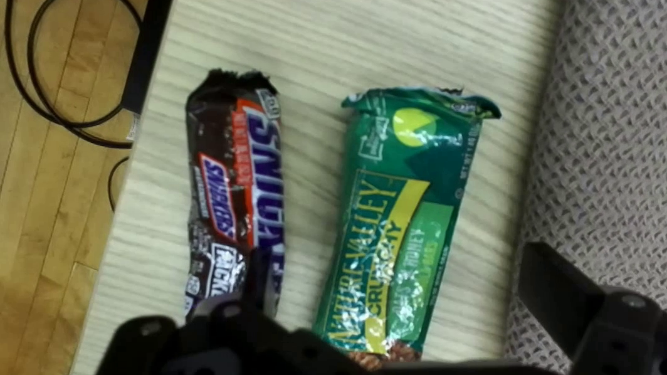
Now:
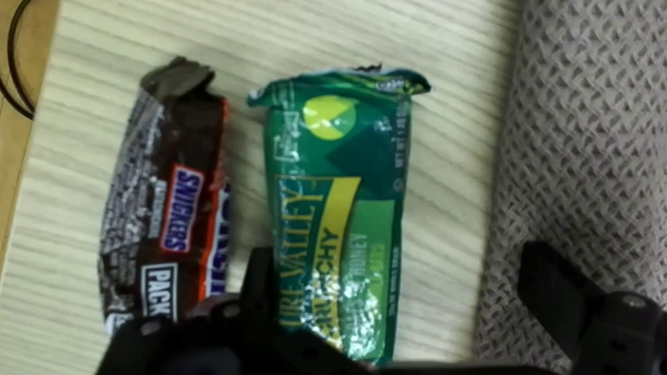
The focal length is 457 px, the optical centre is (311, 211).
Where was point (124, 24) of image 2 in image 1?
[222, 45]
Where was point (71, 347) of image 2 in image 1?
hidden
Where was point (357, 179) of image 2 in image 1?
[426, 183]
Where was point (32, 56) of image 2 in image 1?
[51, 58]
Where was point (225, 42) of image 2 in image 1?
[309, 62]
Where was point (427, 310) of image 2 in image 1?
[476, 296]
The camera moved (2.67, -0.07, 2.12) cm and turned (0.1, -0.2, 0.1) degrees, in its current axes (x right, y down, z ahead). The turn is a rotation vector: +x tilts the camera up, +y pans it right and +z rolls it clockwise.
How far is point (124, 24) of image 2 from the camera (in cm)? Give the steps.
In image 1: (222, 45)
Lens distortion: small
Without the rotation = (222, 45) rotated by (-0.1, 0.2, -0.1) degrees = (223, 46)
Disparity in x = 223 - 124 = 99 px
Pixels from centre = 223 - 311 = -88 px
Depth = (focal length * move right - pixels from centre * move ahead) / disparity = (457 * 2.67 - (-88) * 2.12) / 99 = (1220.19 - (-186.56)) / 99 = 1406.75 / 99 = 14.2 cm
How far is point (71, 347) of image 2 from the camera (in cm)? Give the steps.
In image 1: hidden, so can't triangulate
Depth by eye ≈ 17.1 cm
